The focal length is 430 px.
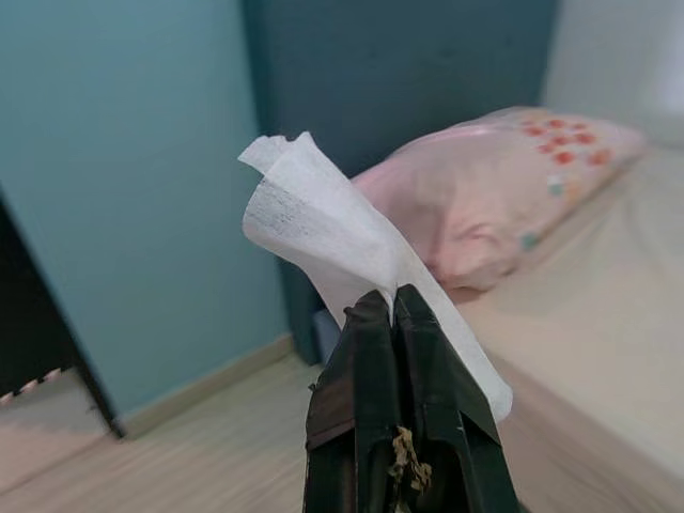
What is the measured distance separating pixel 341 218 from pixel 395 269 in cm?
1.8

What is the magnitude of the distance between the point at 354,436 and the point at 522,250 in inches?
25.90

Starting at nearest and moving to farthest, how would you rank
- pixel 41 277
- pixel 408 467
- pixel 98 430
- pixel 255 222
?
pixel 408 467
pixel 255 222
pixel 41 277
pixel 98 430

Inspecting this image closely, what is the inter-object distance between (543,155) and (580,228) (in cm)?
15.8

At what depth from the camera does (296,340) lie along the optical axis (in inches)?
43.70

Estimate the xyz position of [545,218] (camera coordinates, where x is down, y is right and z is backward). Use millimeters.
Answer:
(-51, 329, -699)

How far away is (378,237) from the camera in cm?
10.7

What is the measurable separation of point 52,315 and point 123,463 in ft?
1.177

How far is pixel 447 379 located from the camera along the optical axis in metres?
0.070

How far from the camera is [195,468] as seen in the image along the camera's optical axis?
89.9 centimetres

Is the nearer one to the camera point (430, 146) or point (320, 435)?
point (320, 435)

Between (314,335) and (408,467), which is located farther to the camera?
(314,335)

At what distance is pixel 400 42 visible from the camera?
0.859 m

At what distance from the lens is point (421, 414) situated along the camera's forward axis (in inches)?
2.55

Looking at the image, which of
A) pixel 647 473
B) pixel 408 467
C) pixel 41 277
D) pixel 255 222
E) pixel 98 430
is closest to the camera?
pixel 408 467

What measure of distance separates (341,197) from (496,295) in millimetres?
613

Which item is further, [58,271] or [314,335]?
[314,335]

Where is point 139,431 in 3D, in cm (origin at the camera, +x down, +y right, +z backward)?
(41.4, -46.2, -98.6)

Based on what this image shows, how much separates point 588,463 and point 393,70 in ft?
2.433

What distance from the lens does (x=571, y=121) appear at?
851mm

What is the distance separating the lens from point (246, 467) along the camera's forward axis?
894mm

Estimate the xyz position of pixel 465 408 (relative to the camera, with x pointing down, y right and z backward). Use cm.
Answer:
(2.5, 1.9, -6.8)

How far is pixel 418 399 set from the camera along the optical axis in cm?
6.7
